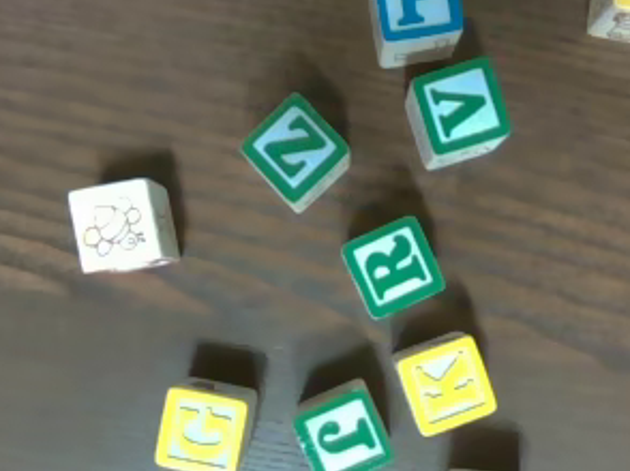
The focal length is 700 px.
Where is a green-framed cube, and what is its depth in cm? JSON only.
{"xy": [296, 153], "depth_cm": 25.2}
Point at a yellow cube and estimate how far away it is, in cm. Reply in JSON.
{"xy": [444, 377], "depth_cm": 25.6}
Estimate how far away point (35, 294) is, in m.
0.28
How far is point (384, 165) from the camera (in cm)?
28.3
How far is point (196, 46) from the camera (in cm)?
28.1
